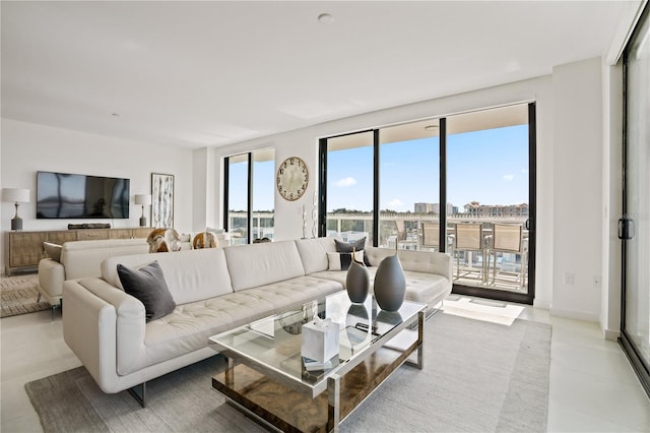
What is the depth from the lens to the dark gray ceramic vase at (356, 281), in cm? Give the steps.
Opposite edges: (354, 252), (360, 304)
Real size across the view ≈ 38.0 cm
Size in the image = √((360 − 354)² + (304 − 252)²) = 52 px
Focal length ≈ 320 px
Depth = focal length × real size ÷ size in the image = 320 × 38.0 ÷ 52 = 233.8 cm
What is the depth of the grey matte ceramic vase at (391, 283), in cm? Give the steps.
Opposite edges: (389, 255), (389, 312)
Real size across the view ≈ 39.2 cm
Size in the image = 312 − 255 = 57 px
Depth = focal length × real size ÷ size in the image = 320 × 39.2 ÷ 57 = 220.1 cm
